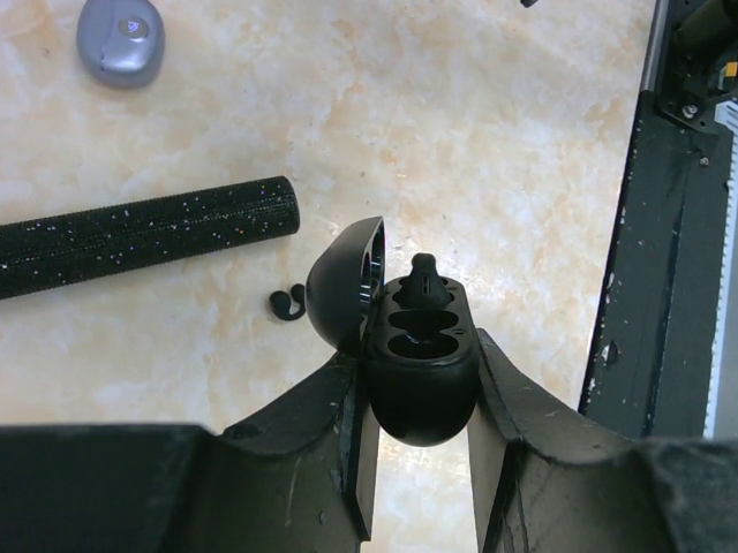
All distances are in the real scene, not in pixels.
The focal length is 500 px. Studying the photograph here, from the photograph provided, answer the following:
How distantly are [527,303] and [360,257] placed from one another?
0.972 feet

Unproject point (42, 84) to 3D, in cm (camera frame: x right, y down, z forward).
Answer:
(-20.6, -12.2, 33.8)

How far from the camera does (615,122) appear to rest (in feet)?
1.47

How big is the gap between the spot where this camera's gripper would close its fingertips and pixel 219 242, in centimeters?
19.9

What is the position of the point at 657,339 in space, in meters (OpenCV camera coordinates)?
(0.249, 0.054, 0.404)

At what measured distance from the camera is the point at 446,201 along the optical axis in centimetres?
38.8

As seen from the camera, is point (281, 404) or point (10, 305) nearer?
point (281, 404)

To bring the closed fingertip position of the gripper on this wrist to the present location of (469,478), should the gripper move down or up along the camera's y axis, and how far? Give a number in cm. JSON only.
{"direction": "down", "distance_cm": 12.3}

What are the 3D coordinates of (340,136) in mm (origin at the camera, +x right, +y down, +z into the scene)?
(-20, -105, 379)

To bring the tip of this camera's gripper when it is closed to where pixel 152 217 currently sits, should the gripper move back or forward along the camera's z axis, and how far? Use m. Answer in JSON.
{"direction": "forward", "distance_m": 0.152}

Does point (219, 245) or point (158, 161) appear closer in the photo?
point (219, 245)

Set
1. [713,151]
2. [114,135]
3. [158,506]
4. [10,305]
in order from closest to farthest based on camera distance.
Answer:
[158,506] < [10,305] < [114,135] < [713,151]

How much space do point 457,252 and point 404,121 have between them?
0.11 m

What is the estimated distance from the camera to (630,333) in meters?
0.40

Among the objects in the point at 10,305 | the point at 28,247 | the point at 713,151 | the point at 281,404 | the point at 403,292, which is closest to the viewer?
the point at 281,404

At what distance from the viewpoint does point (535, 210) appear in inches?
16.00

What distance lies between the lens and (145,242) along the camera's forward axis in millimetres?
297

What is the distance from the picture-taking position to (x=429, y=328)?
12.3cm

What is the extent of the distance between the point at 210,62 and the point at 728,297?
1.588ft

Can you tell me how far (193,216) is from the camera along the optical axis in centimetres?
30.6

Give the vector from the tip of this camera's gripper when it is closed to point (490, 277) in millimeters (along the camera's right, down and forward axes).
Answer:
(80, -19, 234)

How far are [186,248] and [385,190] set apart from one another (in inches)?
5.81

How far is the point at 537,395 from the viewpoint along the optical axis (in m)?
0.09

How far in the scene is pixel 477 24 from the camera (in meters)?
0.43

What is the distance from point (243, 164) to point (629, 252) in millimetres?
327

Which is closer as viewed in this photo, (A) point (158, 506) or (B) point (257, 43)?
(A) point (158, 506)

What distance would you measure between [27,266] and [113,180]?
81 millimetres
